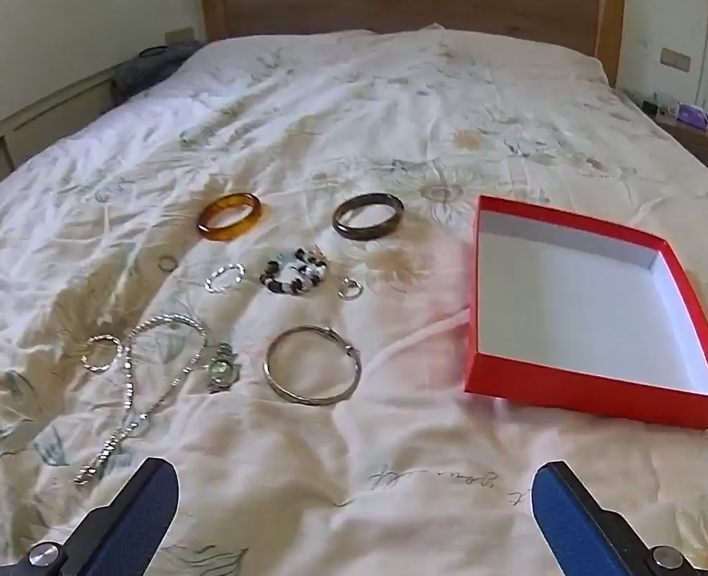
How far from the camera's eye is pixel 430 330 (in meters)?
0.333

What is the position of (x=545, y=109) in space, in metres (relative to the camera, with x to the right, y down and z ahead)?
(0.427, -0.414, 0.867)

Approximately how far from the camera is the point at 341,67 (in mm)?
1150

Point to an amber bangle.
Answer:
[229,216]

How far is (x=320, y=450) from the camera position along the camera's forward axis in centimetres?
25.5

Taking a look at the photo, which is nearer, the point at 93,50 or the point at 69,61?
the point at 69,61

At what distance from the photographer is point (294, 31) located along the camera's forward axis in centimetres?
173.0

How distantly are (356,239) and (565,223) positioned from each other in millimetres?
207

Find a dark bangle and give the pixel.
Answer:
(368,216)

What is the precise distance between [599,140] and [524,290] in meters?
0.557

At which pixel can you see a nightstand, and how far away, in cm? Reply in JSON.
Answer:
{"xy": [692, 133], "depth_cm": 131.2}

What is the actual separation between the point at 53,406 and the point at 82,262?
0.197m

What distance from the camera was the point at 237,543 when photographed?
0.635 feet

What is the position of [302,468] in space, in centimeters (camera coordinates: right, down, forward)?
(-3.1, 10.5, 24.1)

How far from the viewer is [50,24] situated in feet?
4.144

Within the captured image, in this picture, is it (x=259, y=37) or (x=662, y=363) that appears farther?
(x=259, y=37)

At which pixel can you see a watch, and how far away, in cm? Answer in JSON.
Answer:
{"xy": [222, 369], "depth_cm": 31.4}

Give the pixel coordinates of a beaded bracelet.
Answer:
(295, 273)

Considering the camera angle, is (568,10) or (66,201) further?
(568,10)

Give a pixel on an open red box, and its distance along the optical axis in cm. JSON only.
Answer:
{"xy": [587, 310], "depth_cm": 34.0}

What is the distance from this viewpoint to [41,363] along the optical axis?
0.297 metres

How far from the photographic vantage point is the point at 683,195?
0.510 metres

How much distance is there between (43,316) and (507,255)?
439mm
